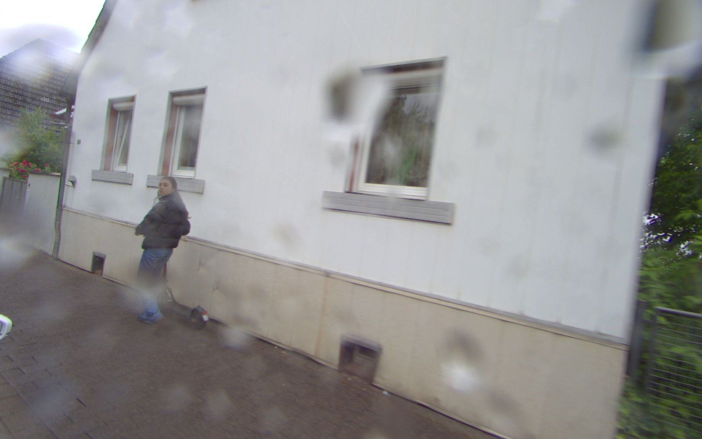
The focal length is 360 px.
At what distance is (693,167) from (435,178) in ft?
31.9

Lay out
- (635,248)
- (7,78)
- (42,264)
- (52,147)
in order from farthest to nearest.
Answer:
(7,78)
(52,147)
(42,264)
(635,248)

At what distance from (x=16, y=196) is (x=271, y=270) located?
36.6ft

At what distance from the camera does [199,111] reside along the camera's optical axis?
607cm

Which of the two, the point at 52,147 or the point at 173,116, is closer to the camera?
the point at 173,116

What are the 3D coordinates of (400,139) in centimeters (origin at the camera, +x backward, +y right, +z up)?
(-413, 56, 87)

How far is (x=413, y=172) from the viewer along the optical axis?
377 centimetres

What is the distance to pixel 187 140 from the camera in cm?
604

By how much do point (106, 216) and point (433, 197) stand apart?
588cm

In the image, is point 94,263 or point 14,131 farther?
point 14,131

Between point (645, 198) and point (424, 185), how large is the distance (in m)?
1.72

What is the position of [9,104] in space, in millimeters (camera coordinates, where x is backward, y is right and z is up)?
(-15938, -14808, 4764)

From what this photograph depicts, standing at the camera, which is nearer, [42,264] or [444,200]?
[444,200]

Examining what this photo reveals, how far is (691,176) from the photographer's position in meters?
8.52

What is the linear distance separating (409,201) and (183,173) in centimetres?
389

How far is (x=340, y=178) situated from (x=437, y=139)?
1099 mm

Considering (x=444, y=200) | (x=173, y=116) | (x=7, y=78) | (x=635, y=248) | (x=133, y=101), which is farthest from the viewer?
(x=7, y=78)

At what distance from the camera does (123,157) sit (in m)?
6.95

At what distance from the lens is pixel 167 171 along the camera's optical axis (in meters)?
5.78

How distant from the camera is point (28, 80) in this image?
17.2m

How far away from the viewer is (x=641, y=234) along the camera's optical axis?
2458mm

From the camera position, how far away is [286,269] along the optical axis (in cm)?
404

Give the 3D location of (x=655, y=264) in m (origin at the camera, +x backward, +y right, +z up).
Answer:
(-2.98, 2.52, -0.36)
